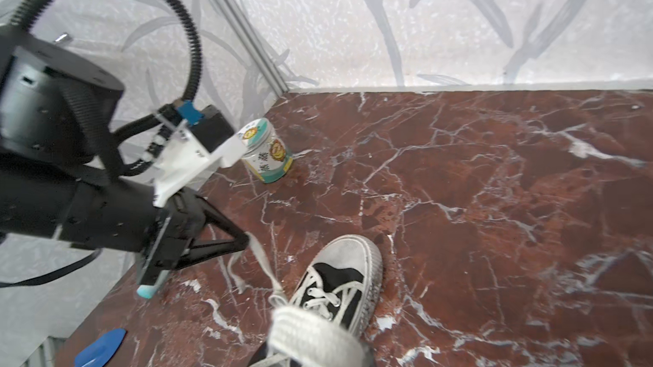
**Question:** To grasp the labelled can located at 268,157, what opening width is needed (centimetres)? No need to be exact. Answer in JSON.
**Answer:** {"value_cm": 8}

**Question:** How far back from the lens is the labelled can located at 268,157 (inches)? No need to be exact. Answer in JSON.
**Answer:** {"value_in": 21}

